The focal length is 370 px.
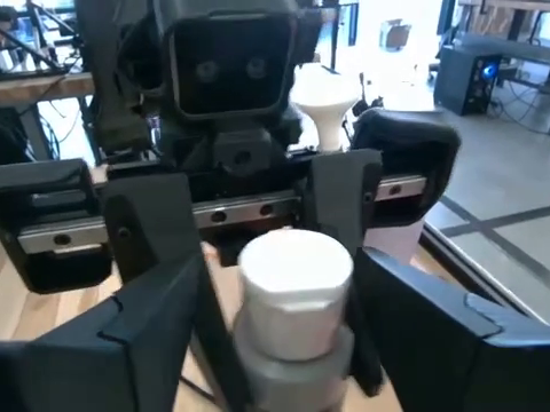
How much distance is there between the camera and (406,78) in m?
3.814

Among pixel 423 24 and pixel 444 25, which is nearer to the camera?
pixel 444 25

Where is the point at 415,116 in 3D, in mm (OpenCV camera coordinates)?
(59, -38, 160)

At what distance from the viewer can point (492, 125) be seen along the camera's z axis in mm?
3056

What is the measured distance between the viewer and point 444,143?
0.527 feet

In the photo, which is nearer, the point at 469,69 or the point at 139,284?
the point at 139,284

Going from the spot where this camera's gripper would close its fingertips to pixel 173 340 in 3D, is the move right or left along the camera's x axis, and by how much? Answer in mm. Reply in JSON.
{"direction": "left", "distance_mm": 25}

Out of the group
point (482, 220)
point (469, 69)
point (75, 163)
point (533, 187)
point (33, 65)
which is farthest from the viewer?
point (469, 69)

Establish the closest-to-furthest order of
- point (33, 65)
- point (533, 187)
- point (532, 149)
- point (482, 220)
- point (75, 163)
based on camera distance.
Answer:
point (75, 163), point (33, 65), point (482, 220), point (533, 187), point (532, 149)

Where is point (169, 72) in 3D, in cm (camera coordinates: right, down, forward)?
(-3.7, -4.6, 12.6)

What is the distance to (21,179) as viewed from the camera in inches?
4.70

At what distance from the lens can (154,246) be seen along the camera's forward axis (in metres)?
0.116

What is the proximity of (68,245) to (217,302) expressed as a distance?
0.071 meters

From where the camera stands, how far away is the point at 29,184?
117 millimetres

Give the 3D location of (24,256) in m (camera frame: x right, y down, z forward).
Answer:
(-0.095, 0.019, 0.135)

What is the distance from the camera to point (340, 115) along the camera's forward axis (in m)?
0.501

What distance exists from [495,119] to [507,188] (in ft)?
3.861

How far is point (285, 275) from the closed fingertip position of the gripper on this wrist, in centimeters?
2.3

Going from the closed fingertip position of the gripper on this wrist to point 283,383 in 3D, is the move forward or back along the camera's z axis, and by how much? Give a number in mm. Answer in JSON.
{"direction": "back", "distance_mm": 21}

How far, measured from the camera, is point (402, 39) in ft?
14.639

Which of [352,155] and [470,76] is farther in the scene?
[470,76]

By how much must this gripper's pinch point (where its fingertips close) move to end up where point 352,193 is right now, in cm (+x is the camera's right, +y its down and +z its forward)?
(2.4, -2.2, 2.6)

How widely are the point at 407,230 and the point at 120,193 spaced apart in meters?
0.274

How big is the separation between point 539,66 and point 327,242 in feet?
12.340

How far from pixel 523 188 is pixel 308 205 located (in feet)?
8.302

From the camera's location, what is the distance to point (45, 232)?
0.436 feet

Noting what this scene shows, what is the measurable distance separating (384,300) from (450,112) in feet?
11.997
